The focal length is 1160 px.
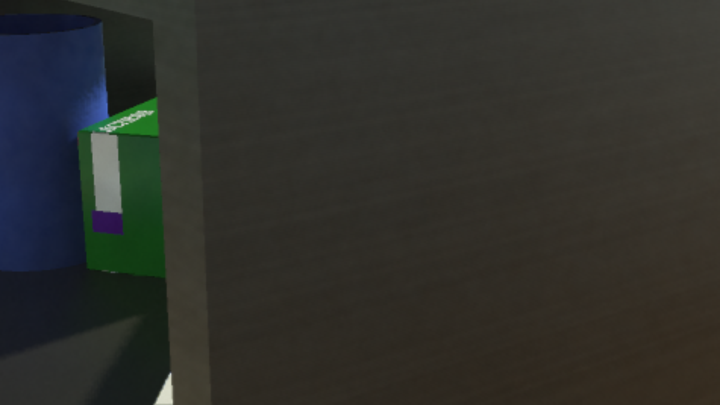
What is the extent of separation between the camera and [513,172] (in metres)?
0.260

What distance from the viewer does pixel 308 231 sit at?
22.9cm

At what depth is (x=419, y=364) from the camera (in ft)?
0.840

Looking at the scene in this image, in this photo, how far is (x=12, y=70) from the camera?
1.621ft

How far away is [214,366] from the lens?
22.3 cm
